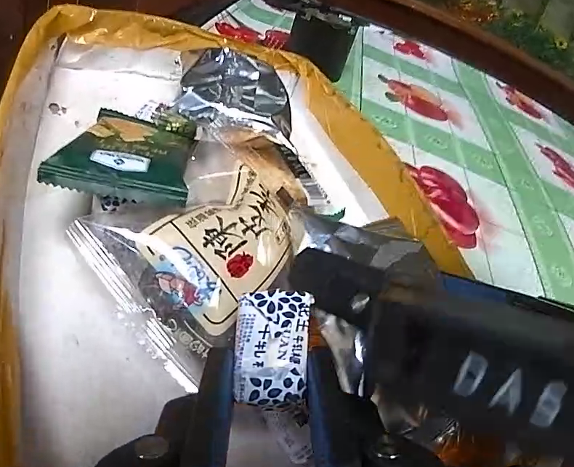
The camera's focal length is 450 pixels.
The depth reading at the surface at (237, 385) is 0.120 m.
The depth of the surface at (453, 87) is 0.529 m.
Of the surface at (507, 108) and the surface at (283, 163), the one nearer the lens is the surface at (283, 163).
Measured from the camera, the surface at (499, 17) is 1.182 m away.
